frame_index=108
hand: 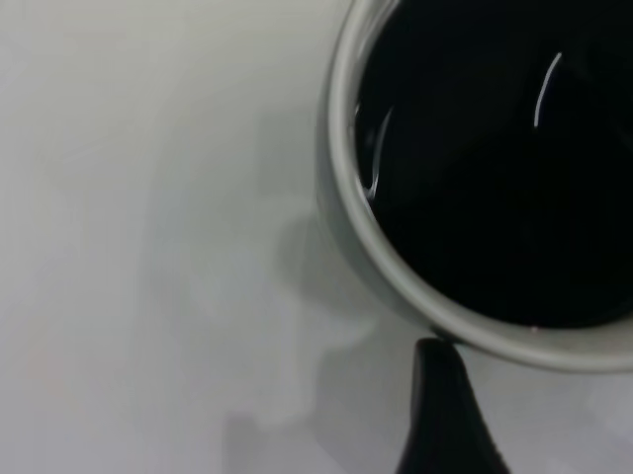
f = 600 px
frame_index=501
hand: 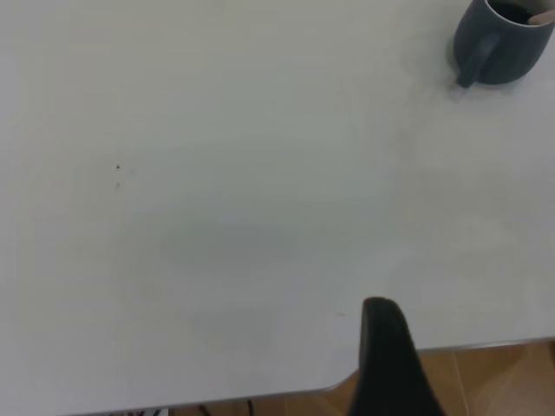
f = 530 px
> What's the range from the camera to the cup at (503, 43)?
513 mm from the camera.
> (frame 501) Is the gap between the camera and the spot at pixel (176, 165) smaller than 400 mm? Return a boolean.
False
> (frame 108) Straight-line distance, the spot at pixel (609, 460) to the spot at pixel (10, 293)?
It's about 199 mm.
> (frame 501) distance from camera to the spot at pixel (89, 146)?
Close to 547 mm.
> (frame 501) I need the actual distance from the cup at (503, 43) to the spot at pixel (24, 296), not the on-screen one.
Roughly 501 mm in a straight line.
